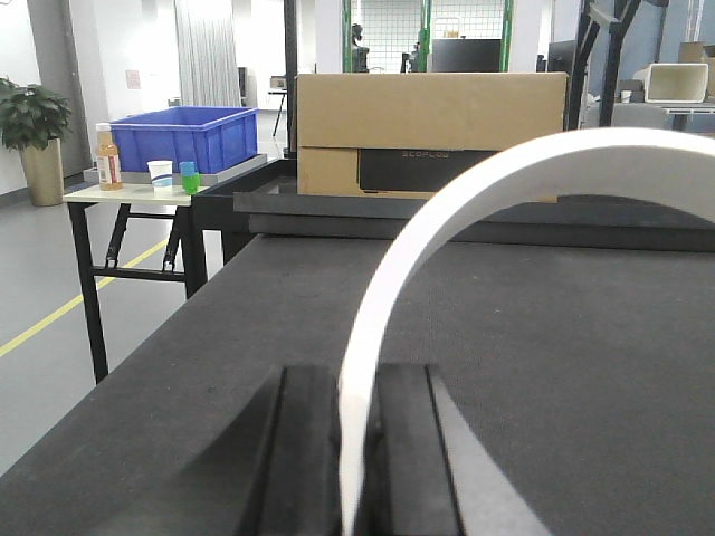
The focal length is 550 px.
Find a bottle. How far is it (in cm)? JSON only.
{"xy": [108, 155], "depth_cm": 148.3}
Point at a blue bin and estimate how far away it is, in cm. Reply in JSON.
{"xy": [189, 136], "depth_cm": 154.9}
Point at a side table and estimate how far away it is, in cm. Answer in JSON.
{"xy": [122, 197], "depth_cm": 146.7}
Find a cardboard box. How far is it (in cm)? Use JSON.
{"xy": [430, 134], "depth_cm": 94.2}
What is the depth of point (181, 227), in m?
1.438
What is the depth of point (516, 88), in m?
0.909
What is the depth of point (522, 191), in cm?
15.3
